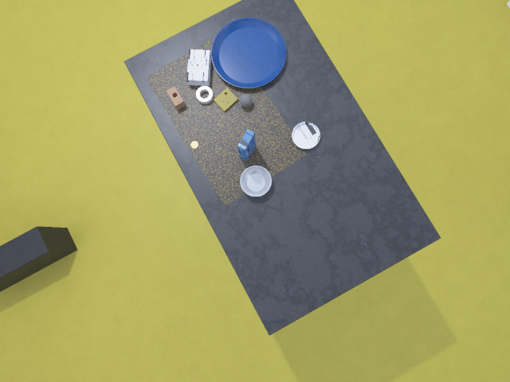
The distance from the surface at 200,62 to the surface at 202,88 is 8 cm.
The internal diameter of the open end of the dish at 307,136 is 9 cm.
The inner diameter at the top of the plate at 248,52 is 24 cm.
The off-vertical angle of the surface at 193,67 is 90 deg.
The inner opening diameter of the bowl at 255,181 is 9 cm.
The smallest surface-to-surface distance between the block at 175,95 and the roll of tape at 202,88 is 4 cm.
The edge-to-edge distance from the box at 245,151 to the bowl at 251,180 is 3 cm.
